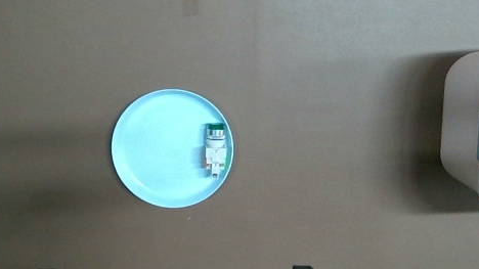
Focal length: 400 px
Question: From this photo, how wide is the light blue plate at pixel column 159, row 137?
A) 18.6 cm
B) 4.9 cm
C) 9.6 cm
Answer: A

